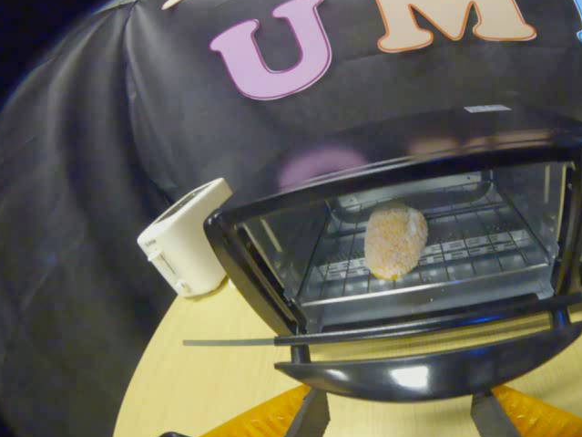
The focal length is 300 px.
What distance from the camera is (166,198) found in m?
0.900

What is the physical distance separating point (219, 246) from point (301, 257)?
9.9cm

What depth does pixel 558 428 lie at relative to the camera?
4.3 cm

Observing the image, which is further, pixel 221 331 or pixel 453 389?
pixel 221 331

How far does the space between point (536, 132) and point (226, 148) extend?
2.386 feet

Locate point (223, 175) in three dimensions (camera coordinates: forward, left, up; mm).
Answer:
(825, 196, 139)

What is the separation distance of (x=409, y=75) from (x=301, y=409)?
655mm

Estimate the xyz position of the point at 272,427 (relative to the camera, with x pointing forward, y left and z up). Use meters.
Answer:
(0.087, 0.015, -0.085)

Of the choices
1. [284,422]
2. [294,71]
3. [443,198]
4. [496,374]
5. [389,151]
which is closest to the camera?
[496,374]

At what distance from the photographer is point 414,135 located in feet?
0.748

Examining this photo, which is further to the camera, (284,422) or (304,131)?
(304,131)

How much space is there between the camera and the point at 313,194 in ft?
0.634

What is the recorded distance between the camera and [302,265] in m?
0.299

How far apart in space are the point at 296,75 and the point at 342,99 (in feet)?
0.435

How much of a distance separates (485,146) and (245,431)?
8.41 inches

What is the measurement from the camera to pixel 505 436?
0.172 feet

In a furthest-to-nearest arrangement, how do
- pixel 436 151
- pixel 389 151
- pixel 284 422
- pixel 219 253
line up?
pixel 219 253
pixel 389 151
pixel 436 151
pixel 284 422

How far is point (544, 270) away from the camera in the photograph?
18.9cm

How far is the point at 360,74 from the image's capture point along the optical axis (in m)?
0.569

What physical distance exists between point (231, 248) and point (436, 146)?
6.77 inches

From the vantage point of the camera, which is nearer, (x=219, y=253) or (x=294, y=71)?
(x=219, y=253)

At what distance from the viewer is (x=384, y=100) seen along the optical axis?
1.914 feet

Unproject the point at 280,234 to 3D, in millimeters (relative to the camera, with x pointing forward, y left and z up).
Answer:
(274, 10, -17)
